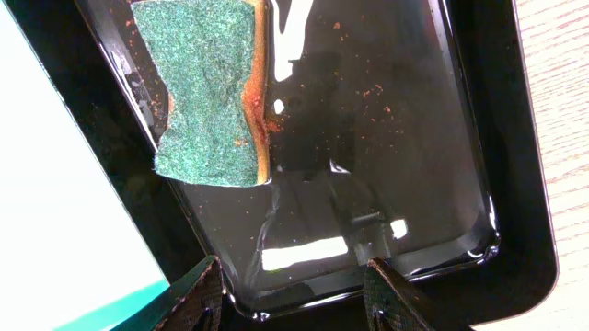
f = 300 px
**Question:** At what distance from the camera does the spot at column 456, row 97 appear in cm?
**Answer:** 15.8 centimetres or so.

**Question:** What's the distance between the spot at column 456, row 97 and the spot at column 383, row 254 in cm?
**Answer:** roughly 10.2 centimetres

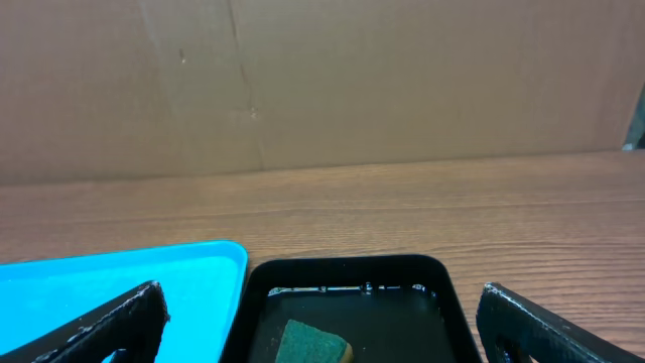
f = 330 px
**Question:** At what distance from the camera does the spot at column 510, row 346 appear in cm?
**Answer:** 8.0 centimetres or so.

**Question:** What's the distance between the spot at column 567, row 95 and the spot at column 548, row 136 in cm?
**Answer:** roughly 7.4 centimetres

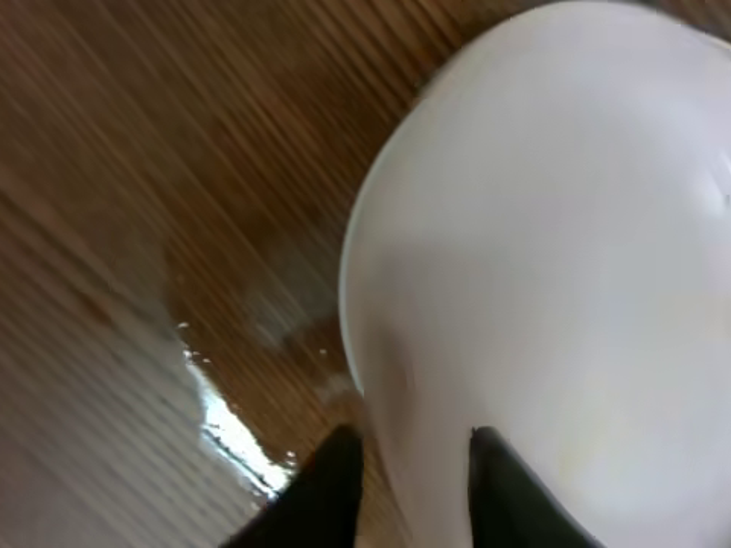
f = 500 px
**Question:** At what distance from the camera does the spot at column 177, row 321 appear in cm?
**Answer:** 20.6 centimetres or so.

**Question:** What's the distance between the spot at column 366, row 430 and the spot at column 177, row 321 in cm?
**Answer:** roughly 8.8 centimetres

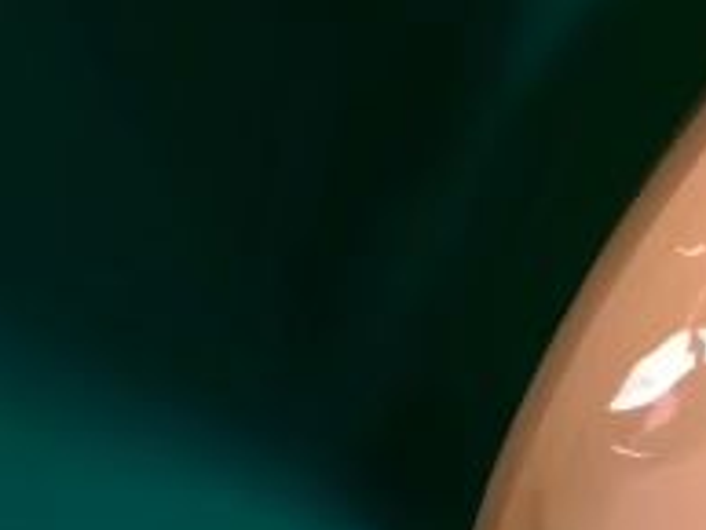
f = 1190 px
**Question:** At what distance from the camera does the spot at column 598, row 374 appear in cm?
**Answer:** 9.2 centimetres or so.

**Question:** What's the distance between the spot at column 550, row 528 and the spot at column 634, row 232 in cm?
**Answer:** roughly 2.5 centimetres

